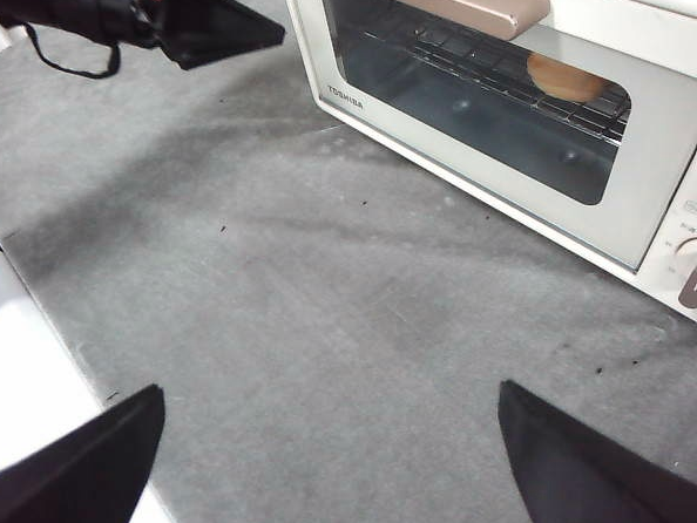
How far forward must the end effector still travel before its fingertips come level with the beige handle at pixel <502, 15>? 6.1 in
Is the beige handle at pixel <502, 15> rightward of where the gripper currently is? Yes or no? yes
